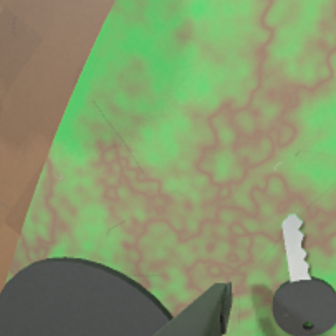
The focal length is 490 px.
the spot at 24,285 behind the spot at 318,187 (depth) (centimetres): 3.7
depth at the coaster near 71,330 (centimetres): 19.5
d(the coaster near 71,330, the key near 303,290) (centimetres): 9.5
the key near 303,290 camera distance (centimetres): 16.5
the spot at 110,171–the spot at 96,63 distance (centimetres): 3.8
depth of the spot at 96,63 (centimetres): 16.7
